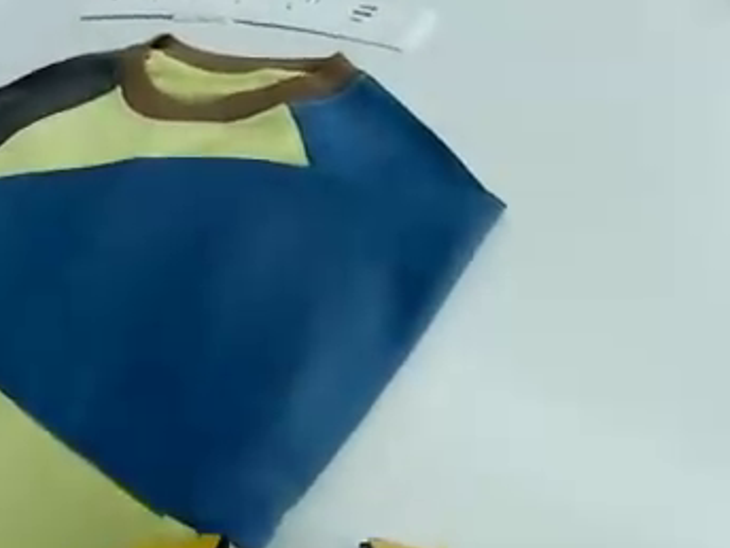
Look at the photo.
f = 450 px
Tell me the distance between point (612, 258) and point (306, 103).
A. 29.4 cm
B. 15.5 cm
B.
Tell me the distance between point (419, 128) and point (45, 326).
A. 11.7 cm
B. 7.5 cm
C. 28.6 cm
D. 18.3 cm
D.
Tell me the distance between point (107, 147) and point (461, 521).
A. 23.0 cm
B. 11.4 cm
A.
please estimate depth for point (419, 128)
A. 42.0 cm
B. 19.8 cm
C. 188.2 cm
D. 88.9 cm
B.
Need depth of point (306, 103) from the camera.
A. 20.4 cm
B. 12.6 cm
A.
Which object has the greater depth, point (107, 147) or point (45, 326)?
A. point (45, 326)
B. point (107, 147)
B.
